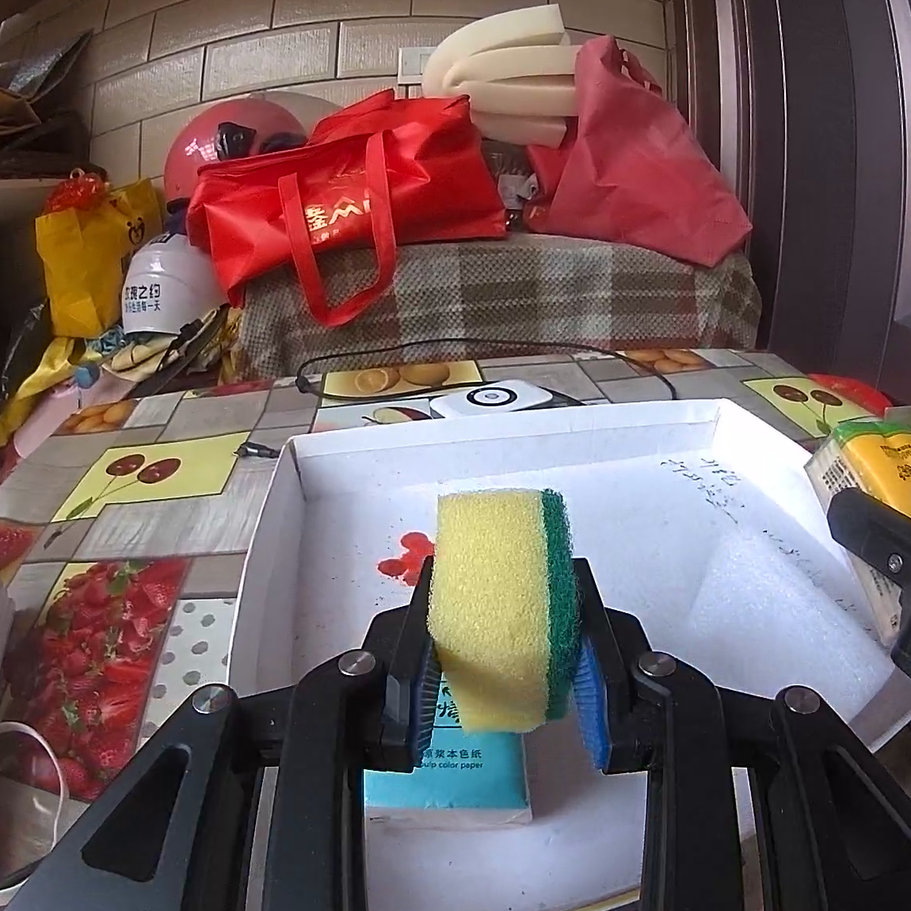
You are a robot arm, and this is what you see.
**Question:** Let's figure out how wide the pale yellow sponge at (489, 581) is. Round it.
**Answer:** 2cm

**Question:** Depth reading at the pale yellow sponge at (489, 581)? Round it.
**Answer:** 9cm

